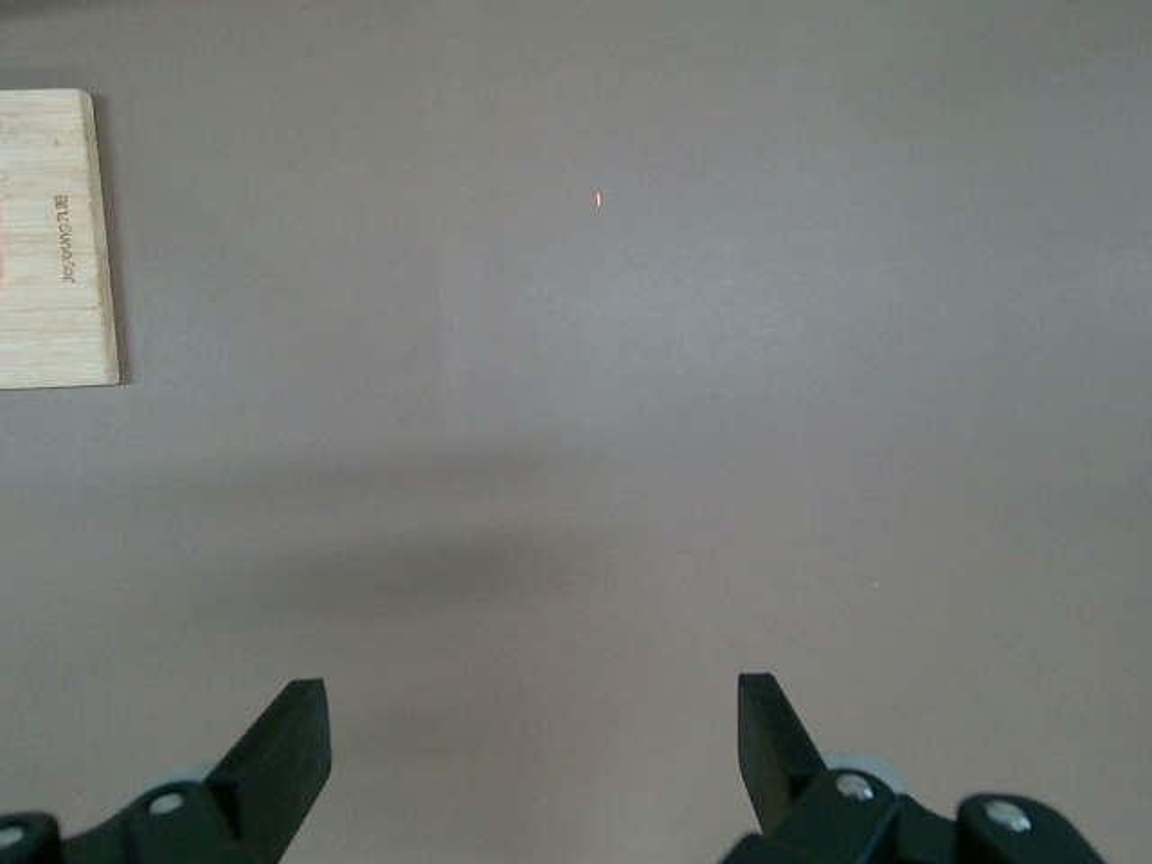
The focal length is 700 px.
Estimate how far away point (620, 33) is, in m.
0.566
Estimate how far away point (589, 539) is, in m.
0.609
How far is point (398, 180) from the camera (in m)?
0.577
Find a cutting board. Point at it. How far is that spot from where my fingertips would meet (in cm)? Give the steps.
Where the fingertips would meet: at (534, 688), depth ≈ 16.4 cm
Cutting board: at (58, 332), depth ≈ 57.0 cm
Ahead = object depth - fingertip depth = 57.0 - 16.4 = 40.6 cm
Right of the fingertips ≈ -42.1 cm
Down from the fingertips ≈ -14.5 cm
Total distance = √(ahead² + right² + down²) = √(40.6² + (-42.1)² + (-14.5)²) = 60.3 cm
